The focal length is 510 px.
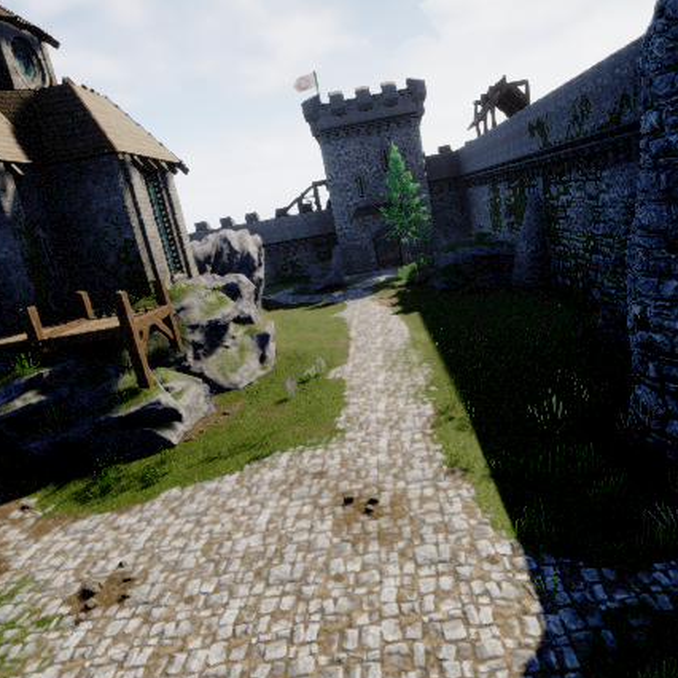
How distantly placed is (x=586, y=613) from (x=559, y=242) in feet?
78.2

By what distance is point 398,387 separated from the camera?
1811 cm

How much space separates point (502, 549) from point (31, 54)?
27194 millimetres

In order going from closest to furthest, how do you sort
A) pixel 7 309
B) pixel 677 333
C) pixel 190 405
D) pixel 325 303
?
pixel 677 333, pixel 190 405, pixel 7 309, pixel 325 303

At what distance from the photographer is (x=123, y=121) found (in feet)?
77.8

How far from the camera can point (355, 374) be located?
2018 cm

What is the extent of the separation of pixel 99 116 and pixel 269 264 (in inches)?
1390

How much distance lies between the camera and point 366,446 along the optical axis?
550 inches

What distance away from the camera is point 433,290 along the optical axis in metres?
34.9

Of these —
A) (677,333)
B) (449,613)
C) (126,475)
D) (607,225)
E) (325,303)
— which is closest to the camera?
(449,613)

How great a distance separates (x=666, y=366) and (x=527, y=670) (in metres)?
7.31

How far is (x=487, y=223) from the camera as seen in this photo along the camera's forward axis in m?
45.1

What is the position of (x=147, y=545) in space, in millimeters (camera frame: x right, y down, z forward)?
(-4190, 4543, 11534)

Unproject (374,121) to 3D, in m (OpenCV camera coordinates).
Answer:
(3.60, -21.08, 49.30)

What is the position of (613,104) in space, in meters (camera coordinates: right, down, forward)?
(10.24, -8.74, 18.31)

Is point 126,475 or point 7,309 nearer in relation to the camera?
point 126,475

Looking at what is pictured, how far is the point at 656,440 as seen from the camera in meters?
11.4

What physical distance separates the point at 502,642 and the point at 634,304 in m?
8.15

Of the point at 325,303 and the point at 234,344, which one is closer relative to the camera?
the point at 234,344

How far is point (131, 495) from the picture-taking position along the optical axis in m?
14.0

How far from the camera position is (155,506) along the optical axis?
13120mm

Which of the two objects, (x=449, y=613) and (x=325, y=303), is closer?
(x=449, y=613)

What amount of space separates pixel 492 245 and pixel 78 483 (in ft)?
91.3
